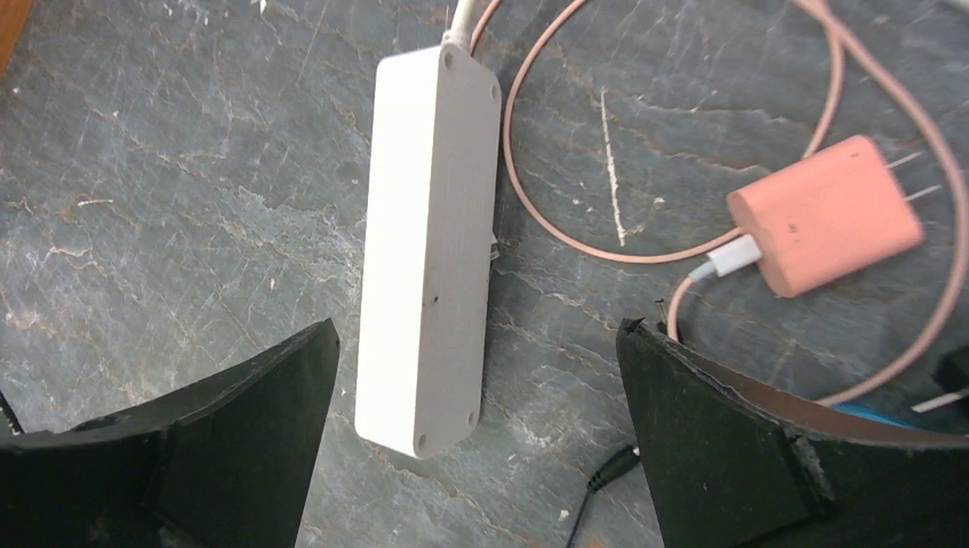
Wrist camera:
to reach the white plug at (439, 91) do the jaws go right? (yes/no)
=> No
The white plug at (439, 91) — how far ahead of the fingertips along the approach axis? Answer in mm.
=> 85 mm
